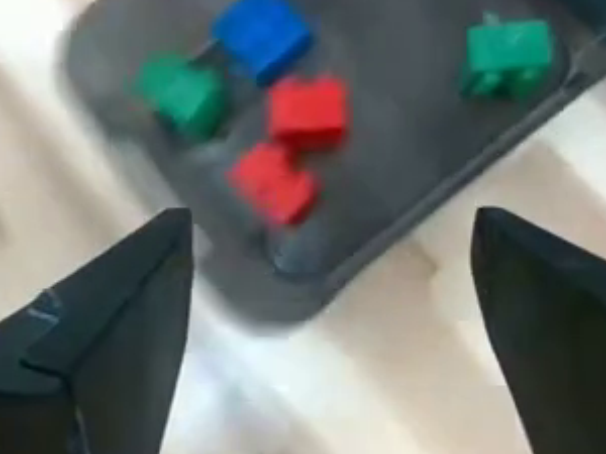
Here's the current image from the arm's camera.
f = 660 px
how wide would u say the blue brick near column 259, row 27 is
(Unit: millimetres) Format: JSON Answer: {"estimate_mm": 34}
